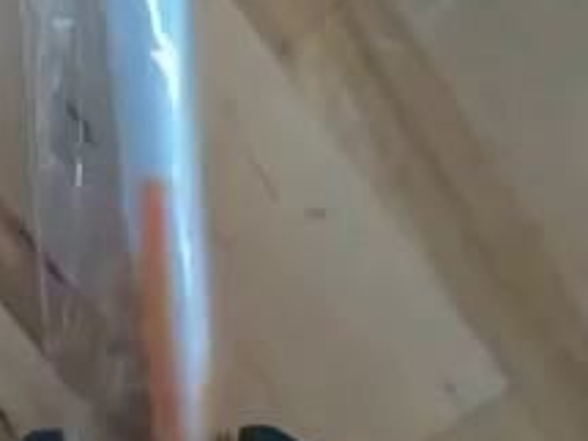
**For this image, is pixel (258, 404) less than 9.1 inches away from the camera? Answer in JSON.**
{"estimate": true}

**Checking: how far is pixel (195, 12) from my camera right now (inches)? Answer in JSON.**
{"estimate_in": 4}

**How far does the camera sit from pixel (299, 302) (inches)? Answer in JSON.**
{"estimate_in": 4}

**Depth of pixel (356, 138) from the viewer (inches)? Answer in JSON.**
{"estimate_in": 4}

